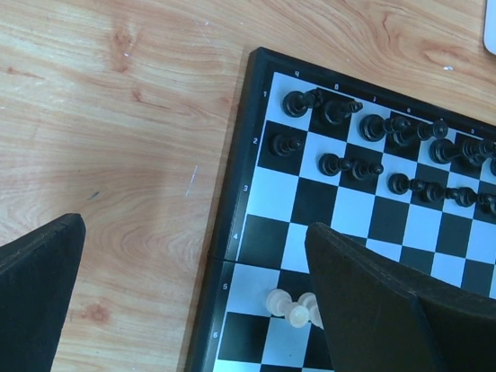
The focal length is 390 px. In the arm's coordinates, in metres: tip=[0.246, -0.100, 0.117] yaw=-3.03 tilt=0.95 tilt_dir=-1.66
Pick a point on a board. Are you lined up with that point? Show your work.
Board: pixel (464, 245)
Where the gripper would land, going straight down: (149, 215)
Error right in the picture ~ 0.244 m
Error up in the picture ~ -0.021 m
Picture right, in the arm's axes = (cos(yaw), sin(yaw)) = (cos(-3.03), sin(-3.03)) = (-0.994, -0.111)
Picture up, in the arm's axes = (-sin(yaw), cos(yaw)) = (0.111, -0.994)
Move = error right * picture right + error up * picture up = 0.244 * (-0.994, -0.111) + (-0.021) * (0.111, -0.994) = (-0.245, -0.006) m
New position = tip + move = (0.246, -0.100) + (-0.245, -0.006) = (0.001, -0.106) m
Distance to move = sqrt((-0.245)**2 + (-0.006)**2) = 0.245 m
Lined up (within 0.02 m)? 0.245 >= 0.02, so no
